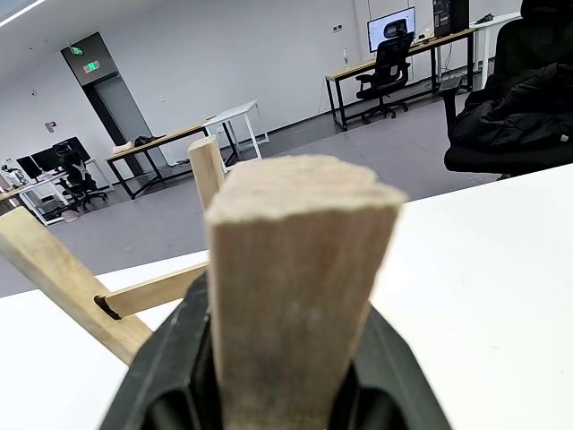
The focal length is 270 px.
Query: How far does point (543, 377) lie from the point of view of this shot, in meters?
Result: 0.202 m
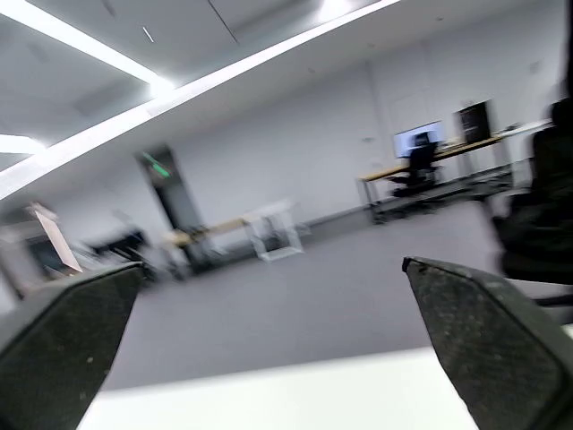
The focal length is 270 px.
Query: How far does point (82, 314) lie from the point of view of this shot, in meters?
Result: 0.066 m
